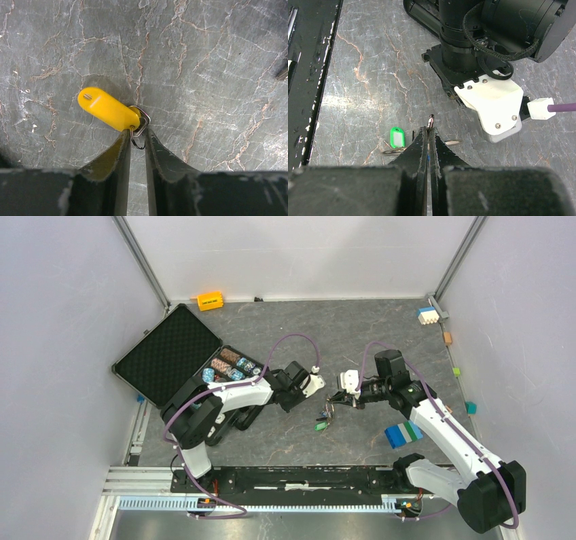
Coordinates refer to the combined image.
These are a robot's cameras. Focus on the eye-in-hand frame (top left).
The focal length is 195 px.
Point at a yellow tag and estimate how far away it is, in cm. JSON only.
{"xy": [108, 108], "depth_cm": 13.7}
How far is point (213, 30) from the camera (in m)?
0.117
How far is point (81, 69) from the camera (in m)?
0.137
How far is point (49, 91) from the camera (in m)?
0.148
